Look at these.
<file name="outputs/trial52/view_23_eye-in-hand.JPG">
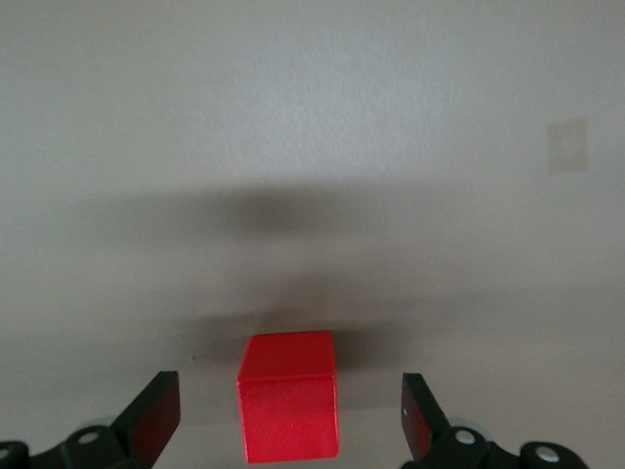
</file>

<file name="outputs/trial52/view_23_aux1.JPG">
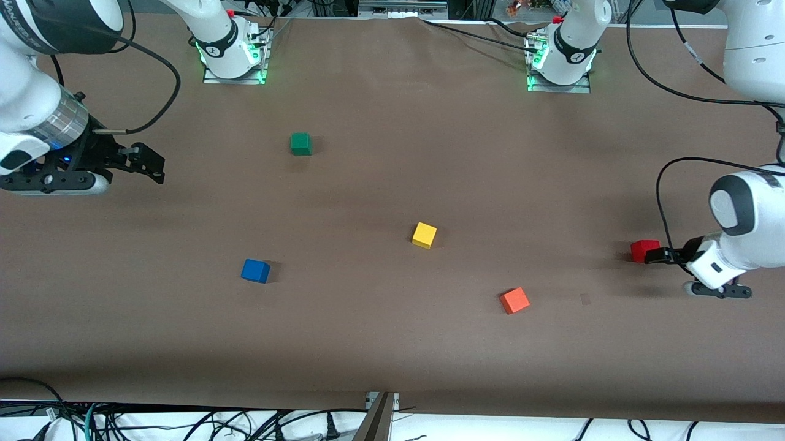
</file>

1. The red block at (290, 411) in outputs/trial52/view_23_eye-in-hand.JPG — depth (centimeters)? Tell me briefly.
Close to 18.7 centimetres.
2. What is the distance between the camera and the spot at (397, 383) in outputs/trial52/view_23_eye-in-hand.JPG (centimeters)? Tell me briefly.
About 23.9 centimetres from the camera.
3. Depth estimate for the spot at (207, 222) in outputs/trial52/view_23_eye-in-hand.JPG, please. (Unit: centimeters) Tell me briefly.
21.1 centimetres, roughly.
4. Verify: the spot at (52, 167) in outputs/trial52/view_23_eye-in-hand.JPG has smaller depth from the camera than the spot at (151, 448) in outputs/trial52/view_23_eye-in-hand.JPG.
No
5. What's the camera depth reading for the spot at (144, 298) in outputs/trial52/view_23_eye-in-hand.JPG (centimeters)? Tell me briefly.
Roughly 22.0 centimetres from the viewpoint.
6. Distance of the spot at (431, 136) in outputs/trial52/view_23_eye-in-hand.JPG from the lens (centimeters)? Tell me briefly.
Roughly 20.4 centimetres.
